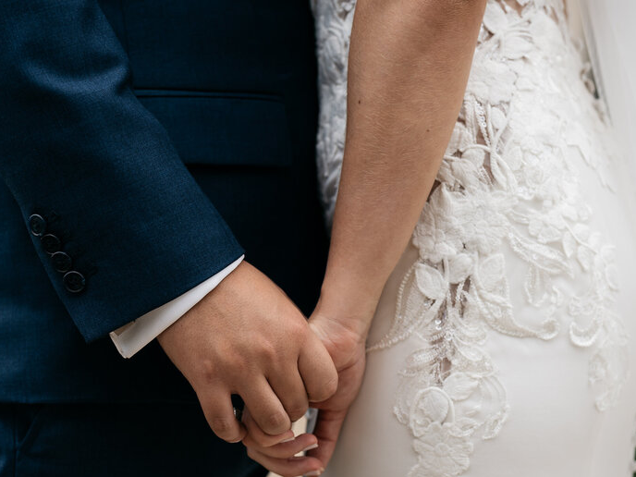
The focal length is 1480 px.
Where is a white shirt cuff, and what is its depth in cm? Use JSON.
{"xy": [165, 315], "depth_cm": 100.3}
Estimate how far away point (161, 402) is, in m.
1.090
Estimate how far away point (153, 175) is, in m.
0.989
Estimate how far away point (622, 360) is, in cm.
105.3
